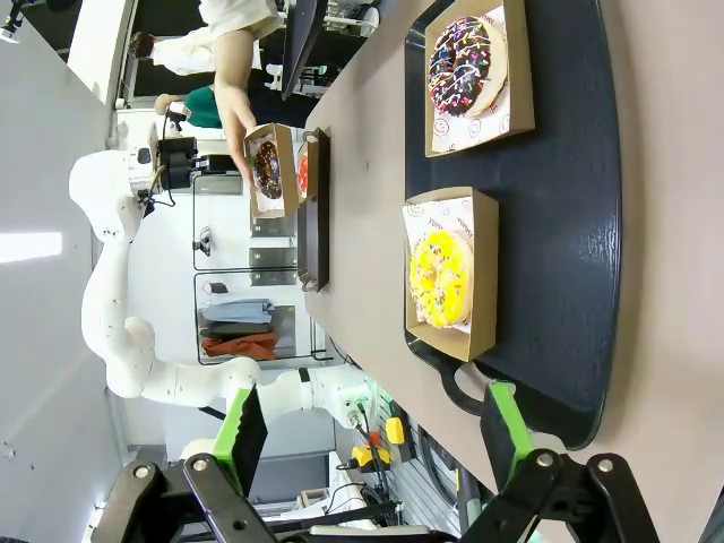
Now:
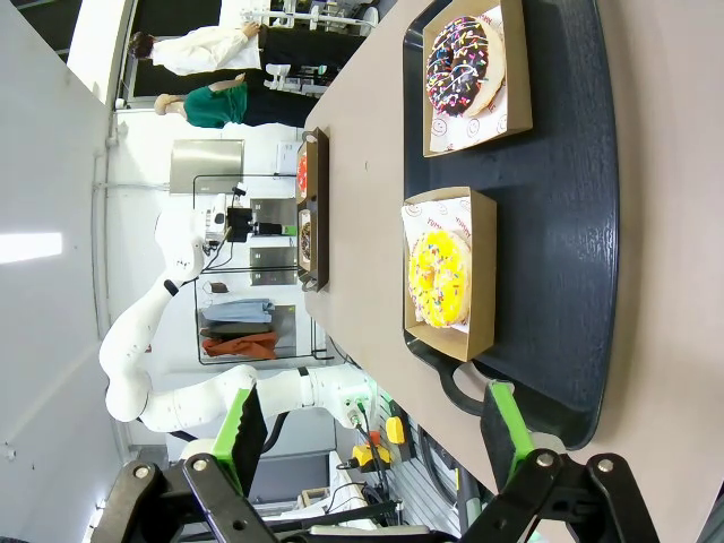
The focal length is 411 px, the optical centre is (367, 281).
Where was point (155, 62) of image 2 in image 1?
[155, 62]
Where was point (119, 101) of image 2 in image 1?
[119, 101]
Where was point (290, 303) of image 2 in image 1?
[289, 304]
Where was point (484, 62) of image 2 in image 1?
[487, 62]
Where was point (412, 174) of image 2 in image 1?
[413, 174]
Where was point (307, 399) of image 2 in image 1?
[306, 400]
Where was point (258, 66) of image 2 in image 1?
[258, 66]
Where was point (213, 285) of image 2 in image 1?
[212, 285]
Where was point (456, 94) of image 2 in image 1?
[458, 94]
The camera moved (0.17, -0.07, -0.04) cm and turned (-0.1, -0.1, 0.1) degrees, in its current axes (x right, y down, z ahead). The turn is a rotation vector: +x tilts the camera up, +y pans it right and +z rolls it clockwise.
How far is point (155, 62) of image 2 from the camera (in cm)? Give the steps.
Match in image 1: (155, 62)
Lens distortion: too large to triangulate
Depth ≈ 198.7 cm
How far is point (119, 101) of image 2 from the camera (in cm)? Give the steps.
Match in image 1: (119, 101)
Lens distortion: too large to triangulate
Depth ≈ 357.2 cm
